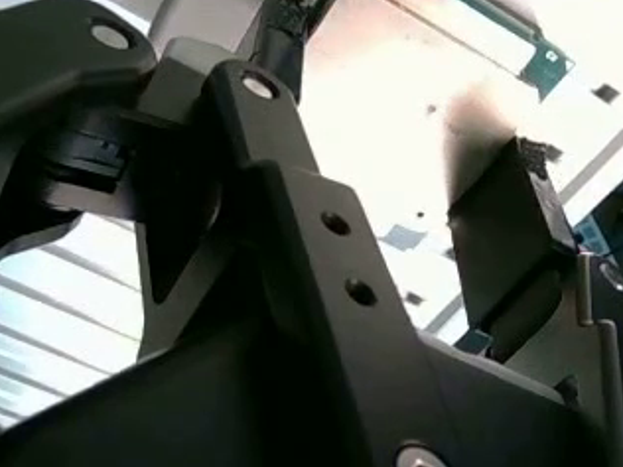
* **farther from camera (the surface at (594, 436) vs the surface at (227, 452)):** the surface at (594, 436)
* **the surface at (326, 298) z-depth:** 3.1 inches
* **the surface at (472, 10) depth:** 5.4 inches
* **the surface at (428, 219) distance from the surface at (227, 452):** 4.0 inches
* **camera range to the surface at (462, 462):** 2.8 inches
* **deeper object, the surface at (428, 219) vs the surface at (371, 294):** the surface at (428, 219)
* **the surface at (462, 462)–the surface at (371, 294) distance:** 0.8 inches
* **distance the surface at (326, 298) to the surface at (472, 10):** 3.1 inches
